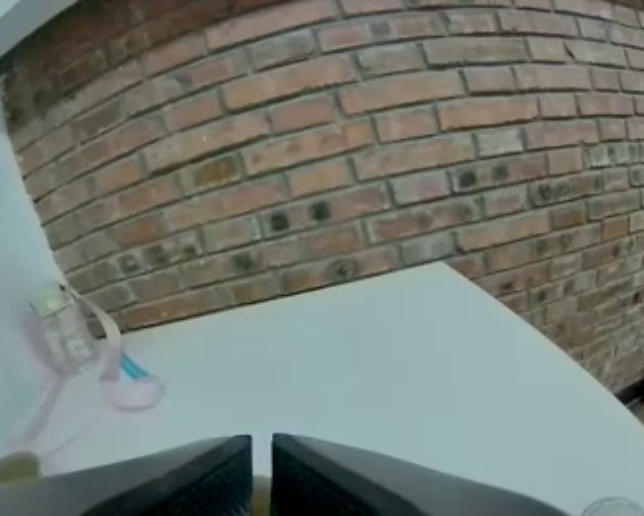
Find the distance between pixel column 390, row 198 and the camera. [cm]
55.9 cm
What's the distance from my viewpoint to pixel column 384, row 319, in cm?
44.7 cm
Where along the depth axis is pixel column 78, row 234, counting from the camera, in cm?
50.2 cm
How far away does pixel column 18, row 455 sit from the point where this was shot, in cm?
17.9 cm
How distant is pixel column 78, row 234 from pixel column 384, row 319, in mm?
624 mm
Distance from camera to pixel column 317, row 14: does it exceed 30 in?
nope
